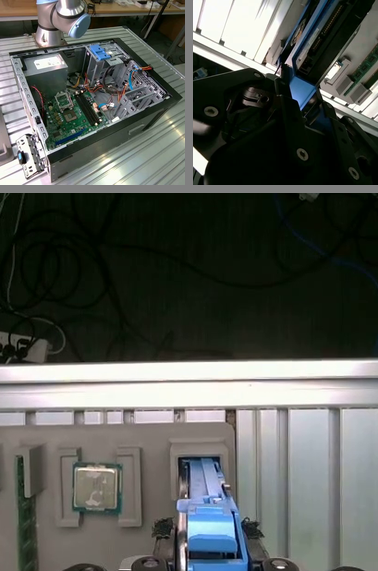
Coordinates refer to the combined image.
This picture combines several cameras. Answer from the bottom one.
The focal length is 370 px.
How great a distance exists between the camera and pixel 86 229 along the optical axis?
3.650ft

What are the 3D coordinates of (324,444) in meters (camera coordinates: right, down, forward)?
(0.104, 0.048, 0.283)

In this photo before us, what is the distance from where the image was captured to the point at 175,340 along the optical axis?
43.54 inches

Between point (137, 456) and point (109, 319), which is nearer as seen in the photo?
point (137, 456)

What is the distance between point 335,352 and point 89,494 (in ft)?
3.285

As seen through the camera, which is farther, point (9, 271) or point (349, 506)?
point (9, 271)

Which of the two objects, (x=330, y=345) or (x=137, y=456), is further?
(x=330, y=345)

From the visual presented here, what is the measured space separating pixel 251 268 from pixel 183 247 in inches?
8.38

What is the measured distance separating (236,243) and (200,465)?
1.002 meters

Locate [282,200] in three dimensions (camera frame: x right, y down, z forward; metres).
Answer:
(0.275, -0.535, 1.106)

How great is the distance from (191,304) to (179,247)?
17.3cm

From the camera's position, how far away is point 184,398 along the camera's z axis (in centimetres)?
28.4

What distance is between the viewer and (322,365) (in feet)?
0.932

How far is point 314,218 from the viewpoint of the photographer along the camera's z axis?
3.626 feet

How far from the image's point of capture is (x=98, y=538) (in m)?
0.274

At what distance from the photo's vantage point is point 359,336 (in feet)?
3.631

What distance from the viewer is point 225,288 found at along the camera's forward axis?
3.631 feet
